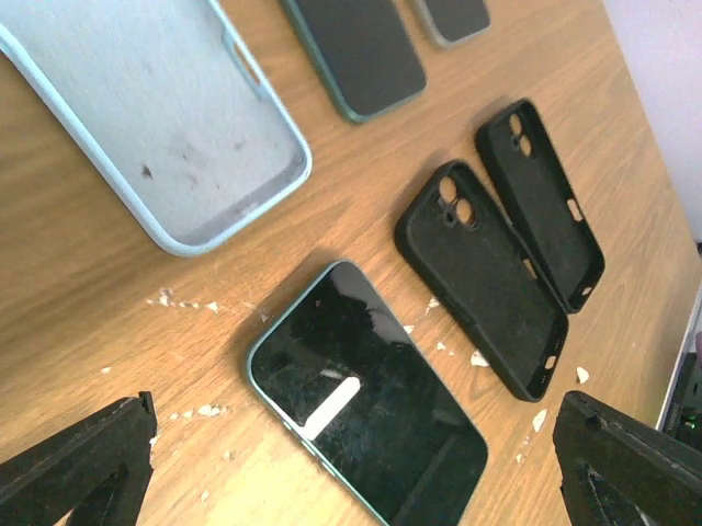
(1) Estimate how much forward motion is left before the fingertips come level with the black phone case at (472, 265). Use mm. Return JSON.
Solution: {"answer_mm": 160}
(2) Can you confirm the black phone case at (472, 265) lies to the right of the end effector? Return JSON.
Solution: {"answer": true}
